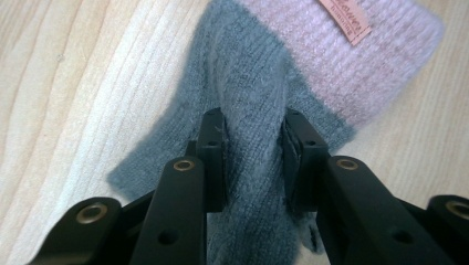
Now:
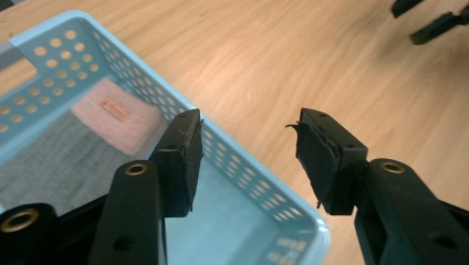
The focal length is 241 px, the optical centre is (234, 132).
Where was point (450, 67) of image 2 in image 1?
out of view
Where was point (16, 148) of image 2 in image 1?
out of view
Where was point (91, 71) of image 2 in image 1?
out of view
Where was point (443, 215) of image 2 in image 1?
on the gripper
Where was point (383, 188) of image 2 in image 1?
on the gripper
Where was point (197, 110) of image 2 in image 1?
moved
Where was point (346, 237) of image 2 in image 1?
out of view
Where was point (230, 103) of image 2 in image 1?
out of view
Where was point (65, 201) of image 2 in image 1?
out of view
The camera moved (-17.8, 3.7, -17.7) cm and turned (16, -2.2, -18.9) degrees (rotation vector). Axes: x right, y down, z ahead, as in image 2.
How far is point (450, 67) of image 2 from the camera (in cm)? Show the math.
Match in image 1: out of view, so can't triangulate
Depth ≈ 34.6 cm
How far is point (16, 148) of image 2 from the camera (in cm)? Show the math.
Match in image 1: out of view, so can't triangulate
Depth ≈ 24.9 cm
